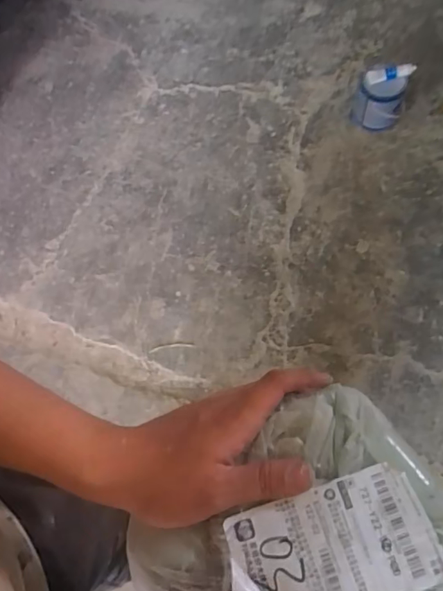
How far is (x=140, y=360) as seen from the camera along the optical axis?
4.677ft

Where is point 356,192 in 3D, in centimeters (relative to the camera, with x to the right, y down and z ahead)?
(47.0, -35.8, 160.2)

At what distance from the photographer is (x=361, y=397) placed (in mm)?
336

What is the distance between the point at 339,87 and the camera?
72.16 inches

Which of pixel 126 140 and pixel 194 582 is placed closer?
pixel 194 582

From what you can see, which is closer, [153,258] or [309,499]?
[309,499]

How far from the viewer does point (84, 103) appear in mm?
1937

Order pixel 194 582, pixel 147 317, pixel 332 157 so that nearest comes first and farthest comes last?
1. pixel 194 582
2. pixel 147 317
3. pixel 332 157

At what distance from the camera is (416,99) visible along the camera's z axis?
5.710 ft

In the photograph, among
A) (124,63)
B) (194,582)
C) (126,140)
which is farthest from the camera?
(124,63)

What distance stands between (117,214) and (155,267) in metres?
0.271

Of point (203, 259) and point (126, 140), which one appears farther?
point (126, 140)

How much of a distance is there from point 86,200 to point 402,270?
1.132 metres

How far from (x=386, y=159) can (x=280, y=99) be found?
1.646ft

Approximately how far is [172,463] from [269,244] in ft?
4.319

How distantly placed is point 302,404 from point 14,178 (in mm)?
1823

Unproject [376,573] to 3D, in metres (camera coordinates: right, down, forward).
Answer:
(0.096, 0.171, 0.284)

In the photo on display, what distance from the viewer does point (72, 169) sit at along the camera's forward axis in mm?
1769

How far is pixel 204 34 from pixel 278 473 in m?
2.213

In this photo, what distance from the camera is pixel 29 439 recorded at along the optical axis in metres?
0.293

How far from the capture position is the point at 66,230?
1.659 m

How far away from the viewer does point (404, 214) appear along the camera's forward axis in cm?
154.9

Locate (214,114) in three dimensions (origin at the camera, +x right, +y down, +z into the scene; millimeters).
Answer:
(-27, -724, 1847)
